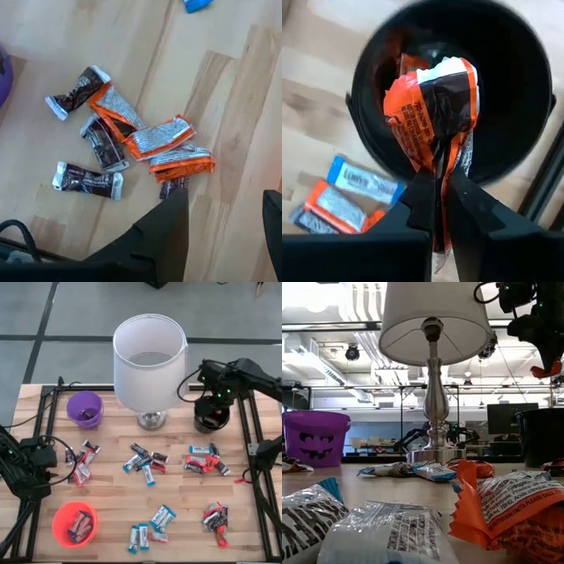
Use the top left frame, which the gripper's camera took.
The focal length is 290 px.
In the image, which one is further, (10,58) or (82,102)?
(10,58)

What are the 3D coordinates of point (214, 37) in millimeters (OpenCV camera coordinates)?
(89, -126, 348)

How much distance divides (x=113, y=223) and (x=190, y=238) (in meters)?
0.091

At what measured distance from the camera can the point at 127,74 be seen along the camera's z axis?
0.361 m

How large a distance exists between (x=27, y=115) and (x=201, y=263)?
0.265 metres

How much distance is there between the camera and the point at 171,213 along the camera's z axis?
3.25 inches

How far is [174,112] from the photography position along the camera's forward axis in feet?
1.135

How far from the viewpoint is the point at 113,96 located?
34.9cm

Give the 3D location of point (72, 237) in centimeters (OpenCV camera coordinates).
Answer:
(-7.5, 11.0, 35.0)

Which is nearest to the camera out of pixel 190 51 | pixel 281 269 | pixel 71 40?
pixel 281 269

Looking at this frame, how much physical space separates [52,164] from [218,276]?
0.754 feet

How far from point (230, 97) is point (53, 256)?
27.2 cm

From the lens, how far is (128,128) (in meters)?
0.334

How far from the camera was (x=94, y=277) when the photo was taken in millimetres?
37

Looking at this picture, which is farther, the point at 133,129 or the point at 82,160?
the point at 82,160

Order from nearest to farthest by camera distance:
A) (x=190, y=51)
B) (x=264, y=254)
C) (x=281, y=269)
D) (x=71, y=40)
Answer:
(x=281, y=269), (x=264, y=254), (x=190, y=51), (x=71, y=40)

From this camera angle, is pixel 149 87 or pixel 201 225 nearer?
pixel 201 225

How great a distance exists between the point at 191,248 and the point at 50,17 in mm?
323

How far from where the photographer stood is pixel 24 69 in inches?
15.09

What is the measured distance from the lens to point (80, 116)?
36.4cm

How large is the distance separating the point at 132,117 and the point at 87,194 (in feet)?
0.332

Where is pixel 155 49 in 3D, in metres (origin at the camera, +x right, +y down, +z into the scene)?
(0.018, -0.110, 0.359)

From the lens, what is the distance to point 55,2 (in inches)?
15.22
